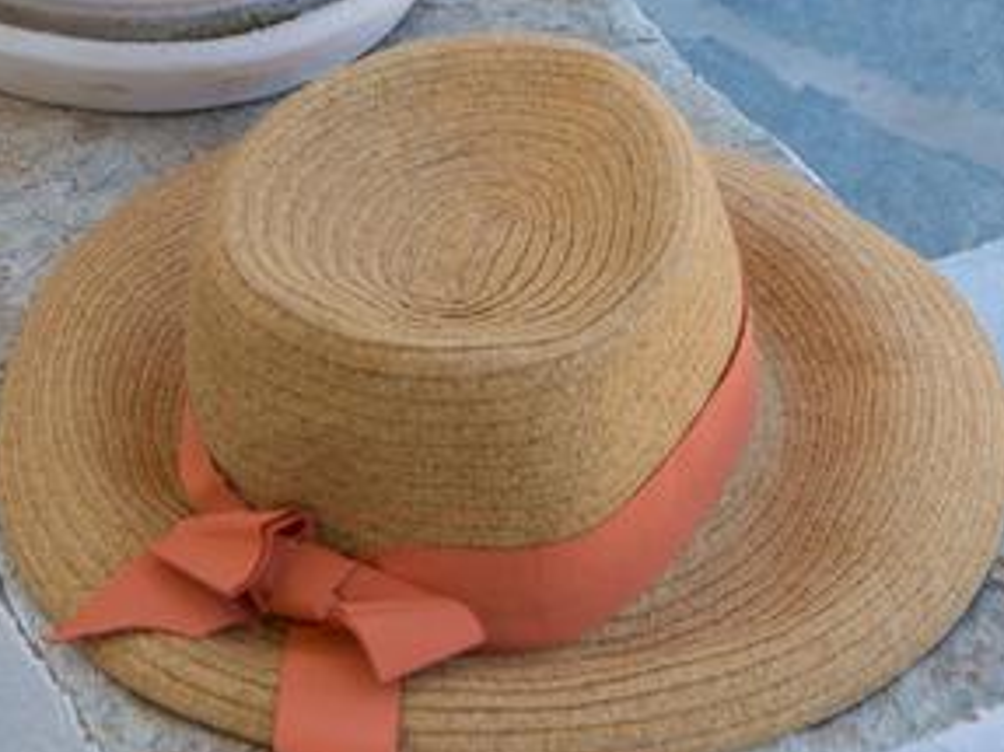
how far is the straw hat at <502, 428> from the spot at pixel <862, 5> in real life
approximately 0.92 metres
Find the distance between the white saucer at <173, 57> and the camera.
approximately 1.97 metres
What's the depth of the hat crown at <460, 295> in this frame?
approximately 1.74 metres
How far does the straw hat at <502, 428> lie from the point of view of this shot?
approximately 1.69 metres
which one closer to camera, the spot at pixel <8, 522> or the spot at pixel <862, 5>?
the spot at pixel <8, 522>
